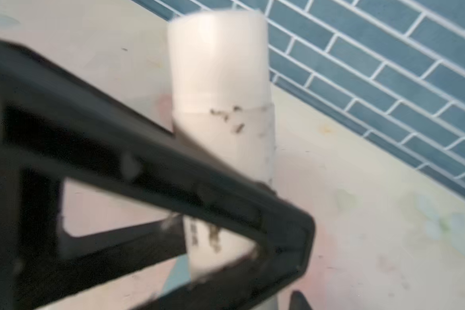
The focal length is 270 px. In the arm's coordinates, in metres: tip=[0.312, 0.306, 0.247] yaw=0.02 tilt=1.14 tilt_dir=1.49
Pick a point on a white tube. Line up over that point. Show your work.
White tube: pixel (223, 115)
Spot straight below the gripper: (239, 306)
Gap right in the image ≈ -0.017 m
Gap up in the image ≈ 0.021 m
Image right, in the arm's axes = (cos(yaw), sin(yaw)) = (cos(0.02), sin(0.02)) = (1.000, 0.020)
Image up, in the arm's axes = (-sin(yaw), cos(yaw)) = (-0.020, 1.000)
Move = gap right · image right + gap up · image up = -0.017 · (1.000, 0.020) + 0.021 · (-0.020, 1.000) = (-0.017, 0.021) m
New position = tip + move = (0.312, 0.306) + (-0.017, 0.021) = (0.295, 0.327) m
Distance to move = √((-0.017)² + 0.021²) = 0.027 m
Lined up to begin with (within 0.02 m)? 0.027 ≥ 0.02, so no
